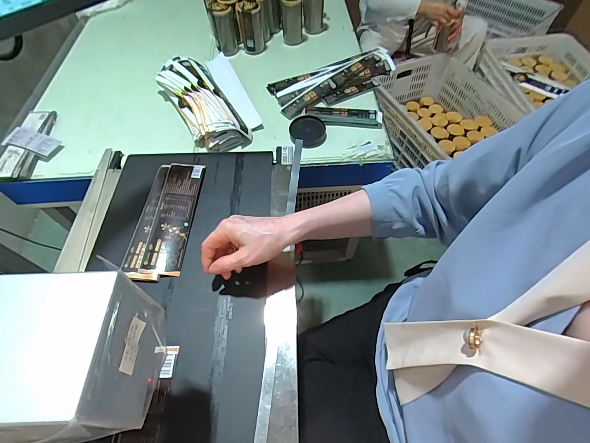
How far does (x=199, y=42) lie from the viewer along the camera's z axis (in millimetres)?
1171

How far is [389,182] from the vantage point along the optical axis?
18.49 inches

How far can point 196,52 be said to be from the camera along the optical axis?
118.9 cm

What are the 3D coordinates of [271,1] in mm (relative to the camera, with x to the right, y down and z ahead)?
(-73, -679, 979)

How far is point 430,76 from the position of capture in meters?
1.467

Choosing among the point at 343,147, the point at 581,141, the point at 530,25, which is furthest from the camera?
the point at 530,25

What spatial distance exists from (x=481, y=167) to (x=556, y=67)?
1530 millimetres

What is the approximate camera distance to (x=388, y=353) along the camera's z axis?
17.33 inches

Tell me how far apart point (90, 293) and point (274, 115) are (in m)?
0.707

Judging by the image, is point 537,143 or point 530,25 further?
point 530,25

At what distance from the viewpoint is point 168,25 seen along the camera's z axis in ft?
3.823

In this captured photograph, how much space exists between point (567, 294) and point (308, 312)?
0.977m

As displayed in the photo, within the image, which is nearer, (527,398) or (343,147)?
(527,398)

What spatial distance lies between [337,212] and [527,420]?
11.58 inches

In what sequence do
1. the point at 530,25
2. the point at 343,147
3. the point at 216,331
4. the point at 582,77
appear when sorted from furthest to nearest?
the point at 530,25, the point at 582,77, the point at 343,147, the point at 216,331

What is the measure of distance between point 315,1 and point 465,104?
0.809 meters

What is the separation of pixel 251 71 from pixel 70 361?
94.5 centimetres

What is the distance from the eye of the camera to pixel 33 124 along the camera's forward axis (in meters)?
0.795

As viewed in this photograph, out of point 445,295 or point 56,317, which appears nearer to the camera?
point 56,317

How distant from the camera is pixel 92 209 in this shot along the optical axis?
57.7cm

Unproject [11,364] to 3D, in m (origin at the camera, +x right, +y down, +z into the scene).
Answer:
(-0.180, 0.091, 0.201)

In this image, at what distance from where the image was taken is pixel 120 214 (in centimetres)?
57.6

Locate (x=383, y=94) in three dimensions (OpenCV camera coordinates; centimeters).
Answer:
(35.2, -50.5, 126.5)
